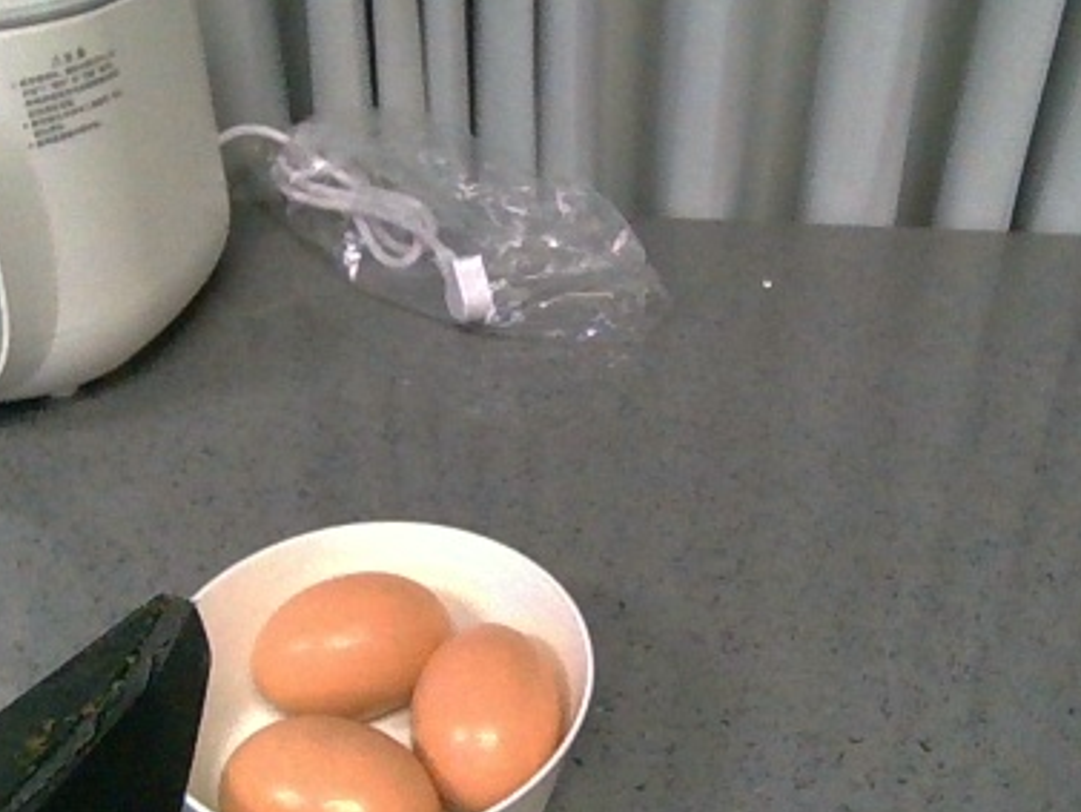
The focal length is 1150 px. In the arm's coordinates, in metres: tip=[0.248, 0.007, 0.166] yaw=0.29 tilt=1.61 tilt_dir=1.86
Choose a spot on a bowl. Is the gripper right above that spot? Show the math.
Bowl: at (486, 581)
Spot straight below the gripper: below the picture
Offset right in the picture ≈ -0.032 m
Offset up in the picture ≈ 0.200 m
Picture right, in the arm's axes = (cos(yaw), sin(yaw)) = (cos(0.29), sin(0.29)) = (0.958, 0.286)
Picture up, in the arm's axes = (-sin(yaw), cos(yaw)) = (-0.286, 0.958)
Move = offset right × picture right + offset up × picture up = -0.032 × (0.958, 0.286) + 0.200 × (-0.286, 0.958) = (-0.088, 0.182) m
New position = tip + move = (0.248, 0.007) + (-0.088, 0.182) = (0.160, 0.189) m
Distance to move = √((-0.088)² + 0.182²) = 0.202 m
Lined up (within 0.02 m)? 0.202 ≥ 0.02, so no
